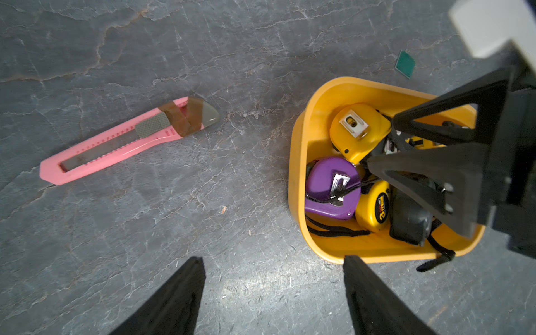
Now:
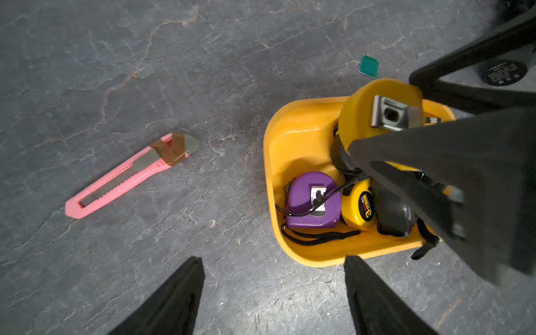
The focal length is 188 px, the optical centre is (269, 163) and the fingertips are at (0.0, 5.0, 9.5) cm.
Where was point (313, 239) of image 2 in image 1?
[325, 230]
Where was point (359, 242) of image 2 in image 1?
[370, 244]
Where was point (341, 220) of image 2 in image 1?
[353, 217]
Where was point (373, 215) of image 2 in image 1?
[386, 218]
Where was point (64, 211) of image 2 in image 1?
[39, 173]
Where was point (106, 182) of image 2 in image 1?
[98, 144]
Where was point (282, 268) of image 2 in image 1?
[291, 264]
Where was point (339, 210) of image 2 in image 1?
[355, 206]
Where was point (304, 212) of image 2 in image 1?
[323, 199]
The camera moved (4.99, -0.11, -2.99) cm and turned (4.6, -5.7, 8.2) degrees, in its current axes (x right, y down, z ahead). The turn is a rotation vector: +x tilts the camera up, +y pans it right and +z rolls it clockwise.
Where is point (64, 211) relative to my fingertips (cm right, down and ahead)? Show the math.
Same point in image 1: (39, 173)
Lens distortion: small
Corrected for the turn = (39, 173) rotated by (-4.6, 5.7, -8.2) degrees = (82, 215)
Parallax in x = 82 - 64 = 18 px
Pixels from centre = 82 - 269 = -187 px
Depth = (focal length · move right - pixels from centre · move ahead) / parallax = (188 · 4.99 - (-187) · (-2.99)) / 18 = (938.12 - 559.13) / 18 = 378.99 / 18 = 21.1 cm
Right of the camera ≈ -23.1 cm
Down from the camera ≈ 5.1 cm
From the fingertips = (right, down, depth) - fingertips = (-23.1, 5.1, 21.1) - (0.0, 5.0, 9.5) = (-23.1, 0.1, 11.6) cm
Between the fingers? no
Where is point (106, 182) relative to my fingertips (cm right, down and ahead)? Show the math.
Same point in image 1: (98, 144)
Lens distortion: small
Corrected for the turn = (98, 144) rotated by (-4.6, 5.7, -8.2) degrees = (130, 181)
Parallax in x = 130 - 106 = 24 px
Pixels from centre = 130 - 269 = -139 px
Depth = (focal length · move right - pixels from centre · move ahead) / parallax = (188 · 4.99 - (-139) · (-2.99)) / 24 = (938.12 - 415.61) / 24 = 522.51 / 24 = 21.8 cm
Right of the camera = (x - centre x) · depth / focal length = (106 - 269) · 21.8 / 188 = -18.9 cm
Down from the camera = (y - centre y) · depth / focal length = (182 - 163) · 21.8 / 188 = 2.2 cm
From the fingertips = (right, down, depth) - fingertips = (-18.9, 2.2, 21.8) - (0.0, 5.0, 9.5) = (-18.9, -2.8, 12.3) cm
Between the fingers? no
